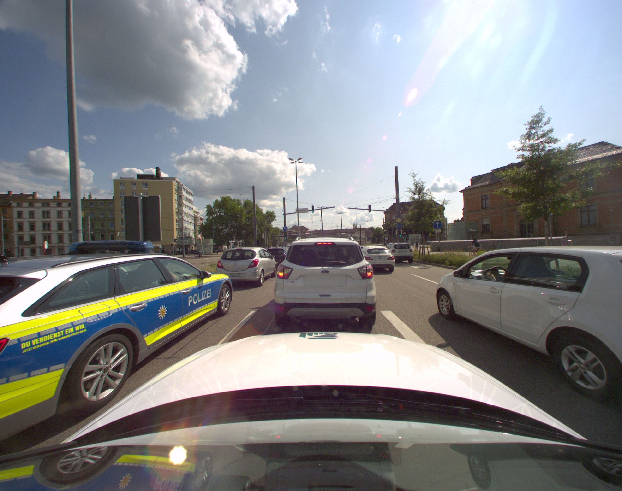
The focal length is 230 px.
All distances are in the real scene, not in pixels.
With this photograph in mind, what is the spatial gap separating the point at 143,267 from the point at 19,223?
98272mm

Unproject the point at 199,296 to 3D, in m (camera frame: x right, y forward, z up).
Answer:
(-2.00, 4.03, -0.89)

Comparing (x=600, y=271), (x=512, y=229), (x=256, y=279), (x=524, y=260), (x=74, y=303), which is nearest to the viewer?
(x=74, y=303)

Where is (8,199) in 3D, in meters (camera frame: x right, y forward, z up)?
(-86.64, 65.72, 12.50)

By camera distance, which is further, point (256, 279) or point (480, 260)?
point (256, 279)

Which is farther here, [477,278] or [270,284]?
[270,284]

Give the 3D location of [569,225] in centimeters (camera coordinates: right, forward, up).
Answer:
(3524, 3233, 262)

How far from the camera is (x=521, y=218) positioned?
9507 millimetres

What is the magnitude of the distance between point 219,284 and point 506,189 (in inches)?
442

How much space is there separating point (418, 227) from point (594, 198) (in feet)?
96.2

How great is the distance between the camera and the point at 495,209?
133 feet

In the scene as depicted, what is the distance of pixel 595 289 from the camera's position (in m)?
2.26

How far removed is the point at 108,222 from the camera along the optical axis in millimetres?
67620

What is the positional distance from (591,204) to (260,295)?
147 feet

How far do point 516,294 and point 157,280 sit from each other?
16.4 feet

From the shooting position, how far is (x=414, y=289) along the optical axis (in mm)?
7721

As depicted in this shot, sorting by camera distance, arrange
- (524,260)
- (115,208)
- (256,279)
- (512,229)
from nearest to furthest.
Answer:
(524,260)
(256,279)
(512,229)
(115,208)

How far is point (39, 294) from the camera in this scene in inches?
75.7

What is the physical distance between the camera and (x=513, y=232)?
3767cm

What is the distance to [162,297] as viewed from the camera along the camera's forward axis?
10.1 ft

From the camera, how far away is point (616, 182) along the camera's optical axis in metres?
28.5

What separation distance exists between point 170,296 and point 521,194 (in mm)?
11912

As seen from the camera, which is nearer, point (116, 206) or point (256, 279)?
point (256, 279)
